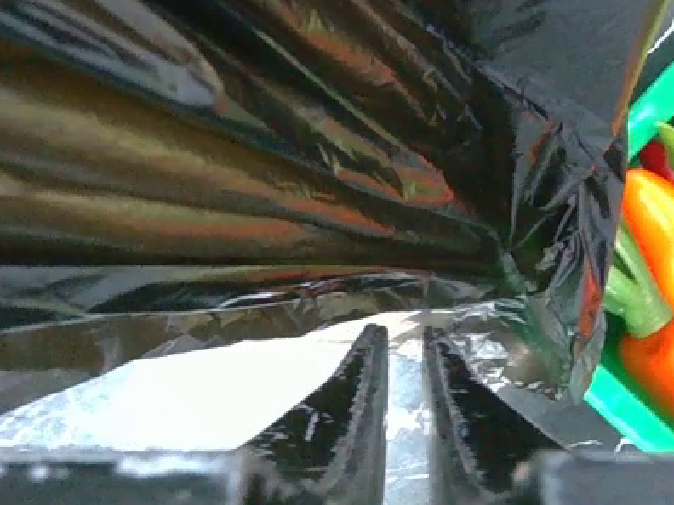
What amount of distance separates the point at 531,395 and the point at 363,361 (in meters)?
0.17

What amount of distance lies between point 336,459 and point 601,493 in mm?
48

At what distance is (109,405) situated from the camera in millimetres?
295

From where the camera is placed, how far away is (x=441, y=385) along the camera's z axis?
4.12 inches

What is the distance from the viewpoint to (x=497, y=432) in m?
0.08

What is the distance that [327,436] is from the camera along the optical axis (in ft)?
0.28

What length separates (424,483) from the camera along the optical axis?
276 mm

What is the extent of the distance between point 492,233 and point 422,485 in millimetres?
190

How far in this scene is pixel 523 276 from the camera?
0.378 feet

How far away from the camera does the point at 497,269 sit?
0.12 meters

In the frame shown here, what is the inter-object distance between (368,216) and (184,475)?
0.280ft

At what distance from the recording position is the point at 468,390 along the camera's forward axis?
0.334 ft

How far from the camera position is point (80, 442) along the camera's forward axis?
298mm

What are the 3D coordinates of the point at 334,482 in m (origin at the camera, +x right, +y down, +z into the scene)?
(0.000, 0.023, 0.066)

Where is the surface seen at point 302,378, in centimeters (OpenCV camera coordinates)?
(-1.4, 5.2, 28.1)

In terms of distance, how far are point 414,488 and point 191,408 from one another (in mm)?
100

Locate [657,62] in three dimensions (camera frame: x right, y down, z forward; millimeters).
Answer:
(126, -75, 249)
